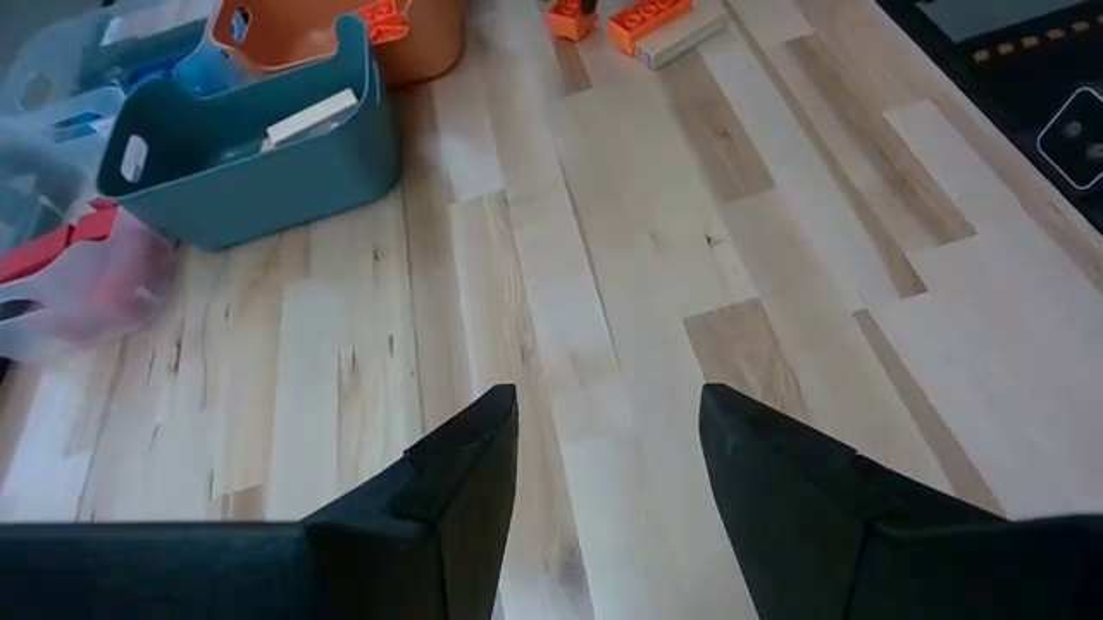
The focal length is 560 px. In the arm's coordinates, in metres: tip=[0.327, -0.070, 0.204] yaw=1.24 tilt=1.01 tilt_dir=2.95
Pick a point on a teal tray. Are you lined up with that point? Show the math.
Teal tray: at (216, 192)
Where the gripper would land if it went straight down: (670, 600)
Error right in the picture ≈ -0.274 m
Error up in the picture ≈ 0.247 m
Picture right, in the arm's axes = (cos(yaw), sin(yaw)) = (cos(1.24), sin(1.24)) = (0.325, 0.946)
Picture up, in the arm's axes = (-sin(yaw), cos(yaw)) = (-0.946, 0.325)
Move = error right × picture right + error up × picture up = -0.274 × (0.325, 0.946) + 0.247 × (-0.946, 0.325) = (-0.323, -0.179) m
Target = tip + move = (0.327, -0.070) + (-0.323, -0.179) = (0.004, -0.249) m
Distance to move = √((-0.323)² + (-0.179)²) = 0.369 m
Lined up (within 0.02 m)? 0.369 ≥ 0.02, so no
